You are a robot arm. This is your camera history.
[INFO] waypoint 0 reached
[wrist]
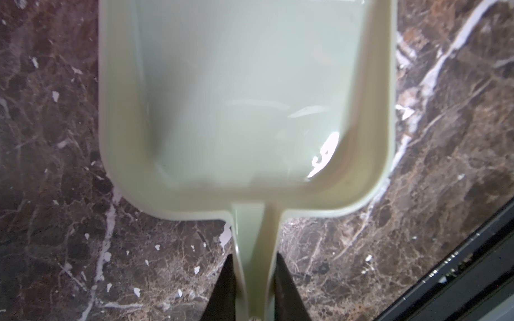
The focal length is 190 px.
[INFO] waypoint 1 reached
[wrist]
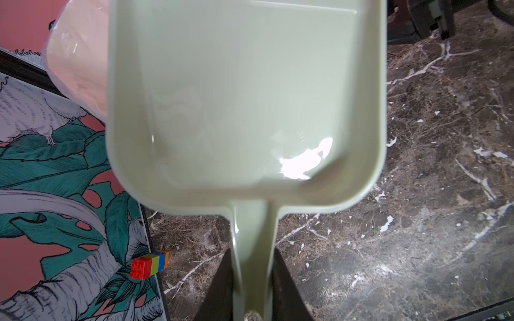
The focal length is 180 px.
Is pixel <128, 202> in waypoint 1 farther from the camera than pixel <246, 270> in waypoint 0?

Yep.

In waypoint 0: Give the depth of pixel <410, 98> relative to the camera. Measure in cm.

About 11.2 cm.

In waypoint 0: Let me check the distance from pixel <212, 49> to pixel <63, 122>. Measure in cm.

About 11.3 cm.

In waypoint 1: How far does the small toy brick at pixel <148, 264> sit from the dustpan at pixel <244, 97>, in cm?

About 42.0 cm.

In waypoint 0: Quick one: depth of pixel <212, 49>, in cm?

About 9.0 cm.

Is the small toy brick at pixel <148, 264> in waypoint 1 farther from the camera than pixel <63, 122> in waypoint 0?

Yep.

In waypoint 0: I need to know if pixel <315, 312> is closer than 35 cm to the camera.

Yep.

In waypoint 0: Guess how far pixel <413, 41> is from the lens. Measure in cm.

About 10.5 cm.

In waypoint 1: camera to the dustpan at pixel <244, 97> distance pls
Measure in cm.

About 8.9 cm.

